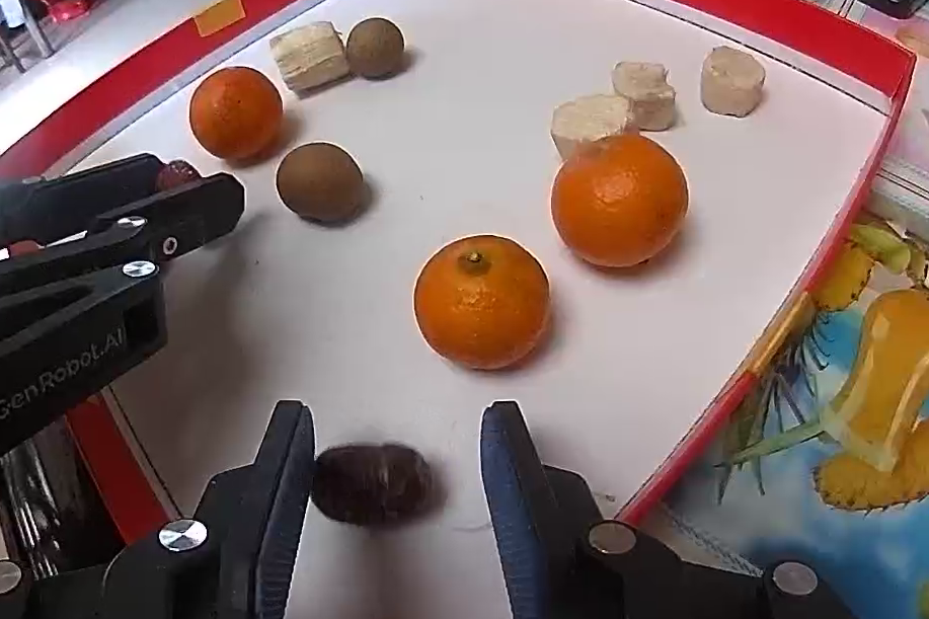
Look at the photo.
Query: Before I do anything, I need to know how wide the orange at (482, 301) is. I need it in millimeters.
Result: 30 millimeters
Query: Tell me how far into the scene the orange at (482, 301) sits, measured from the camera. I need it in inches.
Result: 5.2 inches
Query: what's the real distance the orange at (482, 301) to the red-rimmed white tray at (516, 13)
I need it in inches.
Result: 6.6 inches
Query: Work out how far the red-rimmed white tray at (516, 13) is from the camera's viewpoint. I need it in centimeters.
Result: 25.1 centimeters
